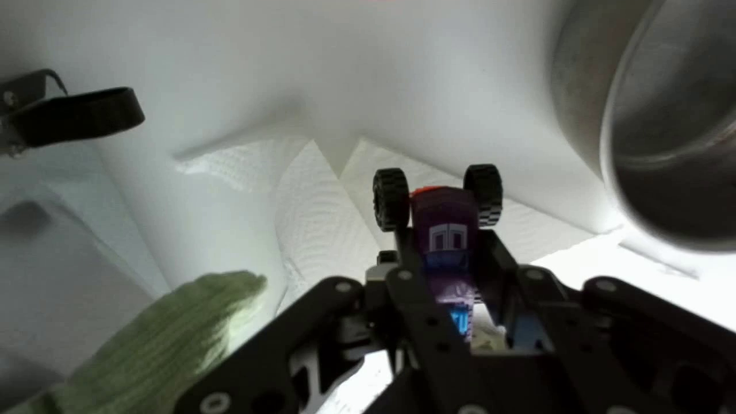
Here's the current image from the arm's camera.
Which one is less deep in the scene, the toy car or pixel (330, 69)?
toy car

